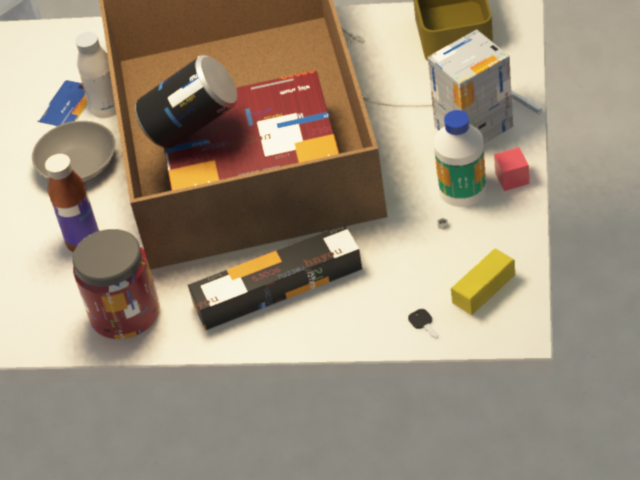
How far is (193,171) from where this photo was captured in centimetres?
209.6

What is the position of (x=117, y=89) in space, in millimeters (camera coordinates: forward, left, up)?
(2142, 256, 191)

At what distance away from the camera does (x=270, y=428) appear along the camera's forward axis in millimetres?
2654

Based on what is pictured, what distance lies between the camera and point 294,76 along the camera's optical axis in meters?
2.171

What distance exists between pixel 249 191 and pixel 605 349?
2.897ft

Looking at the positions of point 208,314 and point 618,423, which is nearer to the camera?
point 208,314

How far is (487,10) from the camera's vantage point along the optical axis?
7.392 feet

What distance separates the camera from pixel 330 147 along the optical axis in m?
2.097

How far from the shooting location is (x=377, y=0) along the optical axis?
332.0 cm

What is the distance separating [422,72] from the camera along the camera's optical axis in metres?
2.261

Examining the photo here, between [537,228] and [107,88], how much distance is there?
60.8 centimetres

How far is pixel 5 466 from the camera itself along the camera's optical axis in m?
2.667

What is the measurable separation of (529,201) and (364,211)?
0.667ft

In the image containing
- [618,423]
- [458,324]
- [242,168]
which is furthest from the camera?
[618,423]

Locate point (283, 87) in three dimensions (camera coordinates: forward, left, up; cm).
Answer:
(216.2, 4.7, 19.5)

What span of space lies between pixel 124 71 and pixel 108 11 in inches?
3.65

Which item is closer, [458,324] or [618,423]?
[458,324]
